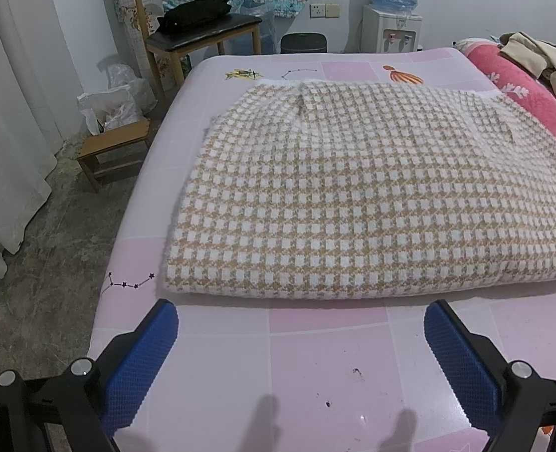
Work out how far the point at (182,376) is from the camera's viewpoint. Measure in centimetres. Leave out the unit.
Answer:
21.0
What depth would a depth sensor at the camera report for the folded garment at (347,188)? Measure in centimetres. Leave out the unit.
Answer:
25.4
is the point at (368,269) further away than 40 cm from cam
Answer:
no
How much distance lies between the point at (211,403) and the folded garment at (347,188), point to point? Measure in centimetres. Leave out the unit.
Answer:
20.5
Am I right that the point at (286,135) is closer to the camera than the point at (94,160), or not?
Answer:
yes
